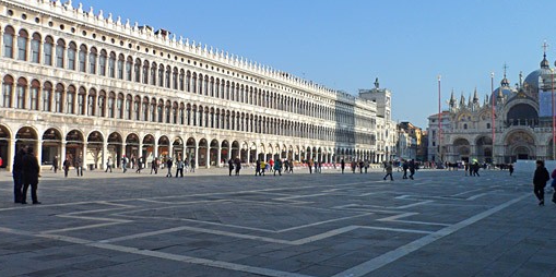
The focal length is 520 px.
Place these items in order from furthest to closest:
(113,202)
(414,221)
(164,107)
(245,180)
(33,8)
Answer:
(164,107)
(33,8)
(245,180)
(113,202)
(414,221)

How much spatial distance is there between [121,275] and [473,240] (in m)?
6.22

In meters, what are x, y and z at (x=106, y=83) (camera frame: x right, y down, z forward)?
(-15.54, -5.00, 46.25)

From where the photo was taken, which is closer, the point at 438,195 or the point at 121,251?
the point at 121,251

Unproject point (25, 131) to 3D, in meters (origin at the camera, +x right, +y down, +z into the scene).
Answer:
(-19.69, -0.55, 39.62)

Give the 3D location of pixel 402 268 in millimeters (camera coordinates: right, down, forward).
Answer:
(1601, 1681, 6705)

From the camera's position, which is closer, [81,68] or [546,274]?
[546,274]

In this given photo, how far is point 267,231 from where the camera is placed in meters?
9.80

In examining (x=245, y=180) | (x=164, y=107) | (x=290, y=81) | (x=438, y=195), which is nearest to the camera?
(x=438, y=195)

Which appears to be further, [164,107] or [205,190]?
[164,107]

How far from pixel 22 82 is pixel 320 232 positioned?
35.9 m

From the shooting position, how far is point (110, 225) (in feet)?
33.4

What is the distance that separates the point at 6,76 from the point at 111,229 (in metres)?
33.3

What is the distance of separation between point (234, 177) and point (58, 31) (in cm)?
1962

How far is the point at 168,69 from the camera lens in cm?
5373

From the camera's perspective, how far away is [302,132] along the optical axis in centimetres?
7948

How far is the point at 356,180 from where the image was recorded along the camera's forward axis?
34.4 m

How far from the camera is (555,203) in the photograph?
673 inches

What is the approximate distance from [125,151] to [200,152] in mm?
12309

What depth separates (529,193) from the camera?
23.2 m

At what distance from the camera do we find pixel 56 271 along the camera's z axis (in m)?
6.08

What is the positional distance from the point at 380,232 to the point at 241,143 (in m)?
56.1

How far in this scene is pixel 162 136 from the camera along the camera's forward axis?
2100 inches
